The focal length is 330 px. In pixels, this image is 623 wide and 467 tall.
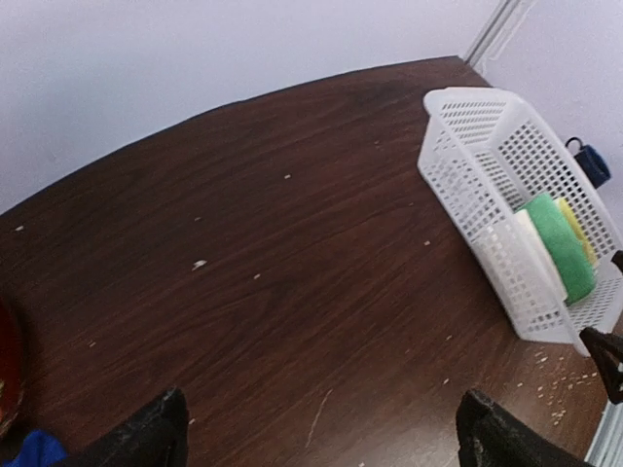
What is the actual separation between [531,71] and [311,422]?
0.857 metres

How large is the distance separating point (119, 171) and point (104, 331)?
0.173 m

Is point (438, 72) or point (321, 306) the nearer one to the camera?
point (321, 306)

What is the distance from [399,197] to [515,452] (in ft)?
1.160

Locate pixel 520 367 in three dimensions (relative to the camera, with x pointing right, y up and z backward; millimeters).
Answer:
(246, -152, -331)

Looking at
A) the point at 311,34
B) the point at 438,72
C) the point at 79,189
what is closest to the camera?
the point at 79,189

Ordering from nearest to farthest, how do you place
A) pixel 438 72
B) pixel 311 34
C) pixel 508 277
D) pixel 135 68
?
pixel 135 68 → pixel 508 277 → pixel 311 34 → pixel 438 72

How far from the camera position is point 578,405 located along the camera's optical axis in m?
0.329

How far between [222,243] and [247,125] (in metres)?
0.163

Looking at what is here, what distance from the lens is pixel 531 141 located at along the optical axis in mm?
437

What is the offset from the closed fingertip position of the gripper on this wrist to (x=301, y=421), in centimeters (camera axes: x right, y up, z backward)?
(-1.7, -10.0, -15.9)

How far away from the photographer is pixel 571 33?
478mm

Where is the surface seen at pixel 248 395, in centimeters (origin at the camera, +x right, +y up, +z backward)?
(-6.0, -12.8, -25.1)

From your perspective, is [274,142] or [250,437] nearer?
[250,437]

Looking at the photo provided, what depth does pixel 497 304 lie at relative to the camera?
36.2 cm

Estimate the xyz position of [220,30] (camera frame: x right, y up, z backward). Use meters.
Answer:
(-0.106, 0.227, -0.288)

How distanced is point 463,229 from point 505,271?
77 mm

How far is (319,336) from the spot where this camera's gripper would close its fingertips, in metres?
0.200

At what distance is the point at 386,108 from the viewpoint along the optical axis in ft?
1.535

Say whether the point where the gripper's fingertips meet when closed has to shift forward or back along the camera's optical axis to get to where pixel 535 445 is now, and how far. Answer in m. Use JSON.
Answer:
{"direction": "back", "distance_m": 0.038}

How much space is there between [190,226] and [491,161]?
18.22 inches

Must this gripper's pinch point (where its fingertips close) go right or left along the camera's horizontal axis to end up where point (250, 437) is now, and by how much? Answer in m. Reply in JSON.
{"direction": "left", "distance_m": 0.058}

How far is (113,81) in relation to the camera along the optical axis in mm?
252

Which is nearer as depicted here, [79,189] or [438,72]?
[79,189]

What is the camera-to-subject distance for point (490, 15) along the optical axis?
57.9 cm

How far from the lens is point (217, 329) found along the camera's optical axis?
0.883 feet

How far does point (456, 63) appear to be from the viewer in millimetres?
634
